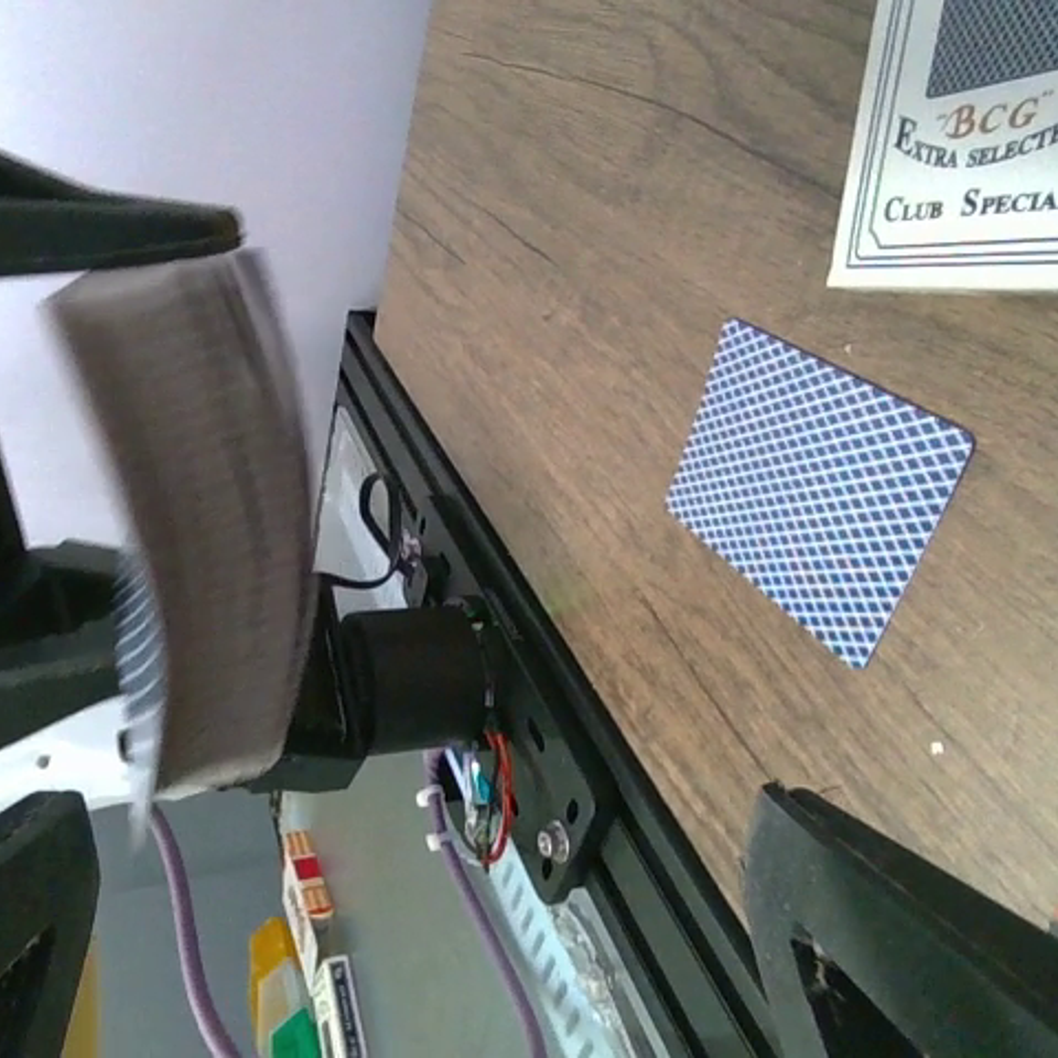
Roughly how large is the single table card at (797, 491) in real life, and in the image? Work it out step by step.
Physical size ≈ 6.2 cm
Edge pixels: (752, 581), (856, 375)
Apparent size = √((856 - 752)² + (581 - 375)²) = 231 px
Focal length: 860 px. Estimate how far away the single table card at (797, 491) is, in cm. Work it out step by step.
Distance from the camera = focal length · physical size / apparent size = 860 · 6.2 / 231 = 23.1 cm
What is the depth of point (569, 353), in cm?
32.7
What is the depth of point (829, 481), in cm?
21.3
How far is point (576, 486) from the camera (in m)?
0.33
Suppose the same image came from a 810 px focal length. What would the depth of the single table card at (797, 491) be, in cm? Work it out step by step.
Distance from the camera = focal length · physical size / apparent size = 810 · 6.2 / 231 = 21.7 cm
